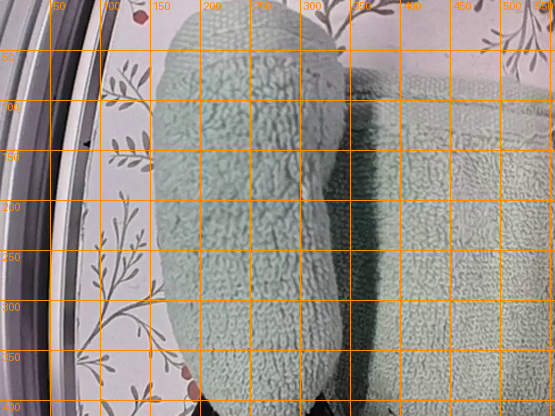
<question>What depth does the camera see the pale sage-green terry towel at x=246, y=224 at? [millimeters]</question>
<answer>Approx. 73 mm</answer>
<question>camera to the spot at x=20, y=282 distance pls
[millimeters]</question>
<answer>Approx. 152 mm</answer>
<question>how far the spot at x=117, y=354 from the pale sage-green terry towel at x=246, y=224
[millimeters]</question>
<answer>Approx. 90 mm</answer>
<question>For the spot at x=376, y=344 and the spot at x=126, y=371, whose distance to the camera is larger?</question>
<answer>The spot at x=126, y=371</answer>
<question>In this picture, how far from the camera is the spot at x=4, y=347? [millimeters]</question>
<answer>Approx. 145 mm</answer>
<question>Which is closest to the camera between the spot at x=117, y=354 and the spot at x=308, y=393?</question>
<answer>The spot at x=308, y=393</answer>
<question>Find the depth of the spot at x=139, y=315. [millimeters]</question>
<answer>Approx. 125 mm</answer>
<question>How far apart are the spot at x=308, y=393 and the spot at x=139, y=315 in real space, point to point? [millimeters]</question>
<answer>Approx. 77 mm</answer>
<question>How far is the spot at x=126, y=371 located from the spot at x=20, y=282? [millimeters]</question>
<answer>Approx. 74 mm</answer>
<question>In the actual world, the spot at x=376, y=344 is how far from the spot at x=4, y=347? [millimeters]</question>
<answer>Approx. 166 mm</answer>
